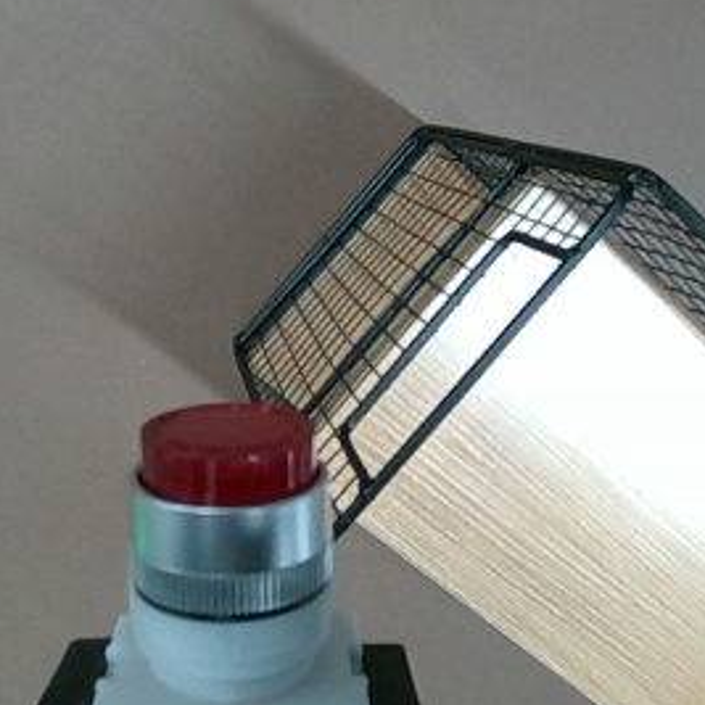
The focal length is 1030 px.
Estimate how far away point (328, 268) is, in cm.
53.5
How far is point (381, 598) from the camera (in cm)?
60.4
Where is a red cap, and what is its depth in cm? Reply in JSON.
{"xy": [207, 455], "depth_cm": 12.7}
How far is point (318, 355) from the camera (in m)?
0.44
